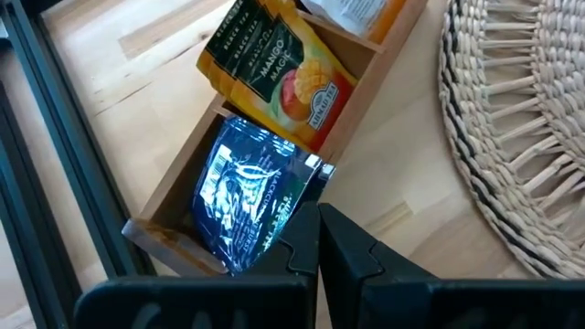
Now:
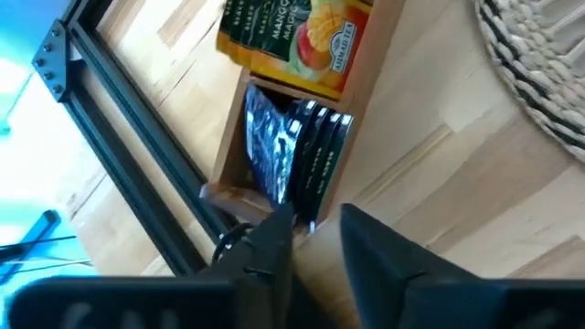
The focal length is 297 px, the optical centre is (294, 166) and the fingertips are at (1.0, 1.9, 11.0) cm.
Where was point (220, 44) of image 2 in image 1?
[202, 64]
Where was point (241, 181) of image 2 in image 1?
[177, 224]
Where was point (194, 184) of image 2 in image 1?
[112, 217]
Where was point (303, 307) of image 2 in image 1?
out of view
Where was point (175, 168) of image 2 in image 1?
[93, 194]
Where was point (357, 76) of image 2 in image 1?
[339, 136]
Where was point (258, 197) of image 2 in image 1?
[196, 248]
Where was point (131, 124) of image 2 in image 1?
[48, 128]
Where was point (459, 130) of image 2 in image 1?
[417, 211]
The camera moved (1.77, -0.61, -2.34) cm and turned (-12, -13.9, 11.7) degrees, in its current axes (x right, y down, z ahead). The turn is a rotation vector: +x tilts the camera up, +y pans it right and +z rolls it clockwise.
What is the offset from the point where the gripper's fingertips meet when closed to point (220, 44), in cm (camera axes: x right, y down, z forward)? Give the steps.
Match in image 1: (202, 64)
Lens distortion: small
Without the rotation = (202, 64) rotated by (12, 13.9, -11.7) degrees = (246, 11)
Disparity in y = 11 − 44 = -33 px
Pixels from centre = 11 − 166 = -155 px
Depth = (focal length × move down − pixels from centre × move ahead) ÷ disparity = (297 × (-0.61) − (-155) × (-2.34)) ÷ (-33) = (-181.17 − 362.7) ÷ (-33) = -543.87 ÷ (-33) = 16.5 cm
Right of the camera = (x − centre x) × depth ÷ focal length = (220 − 294) × 16.5 ÷ 297 = -4.1 cm
Down from the camera = (y − centre y) × depth ÷ focal length = (44 − 166) × 16.5 ÷ 297 = -6.8 cm
Offset = (right, down, depth) − fingertips = (-4.1, -6.8, 16.5) − (1.0, 1.9, 11.0) = (-5.1, -8.7, 5.5) cm
If I closed now, would that point be between the fingertips? no
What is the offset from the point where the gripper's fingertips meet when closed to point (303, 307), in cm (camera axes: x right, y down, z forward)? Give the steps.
Match in image 1: out of view, so can't triangulate
Depth by eye ≈ 22.3 cm
Right of the camera = (x − centre x) × depth ÷ focal length = (303 − 294) × 22.3 ÷ 297 = 0.7 cm
Down from the camera = (y − centre y) × depth ÷ focal length = (307 − 166) × 22.3 ÷ 297 = 10.6 cm
Offset = (right, down, depth) − fingertips = (0.7, 10.6, 22.3) − (1.0, 1.9, 11.0) = (-0.3, 8.7, 11.3) cm
If I closed now, would that point be between the fingertips? no
